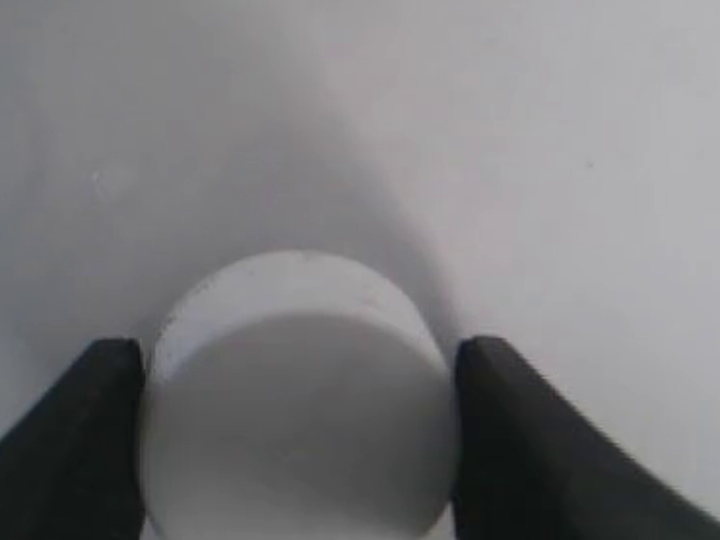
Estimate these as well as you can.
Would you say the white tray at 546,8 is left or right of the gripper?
Right.
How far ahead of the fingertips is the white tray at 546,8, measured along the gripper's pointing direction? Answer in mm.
Roughly 31 mm.
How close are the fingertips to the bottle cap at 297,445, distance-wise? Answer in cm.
Roughly 0.7 cm.
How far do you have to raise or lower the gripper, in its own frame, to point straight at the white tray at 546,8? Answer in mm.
45 mm up.
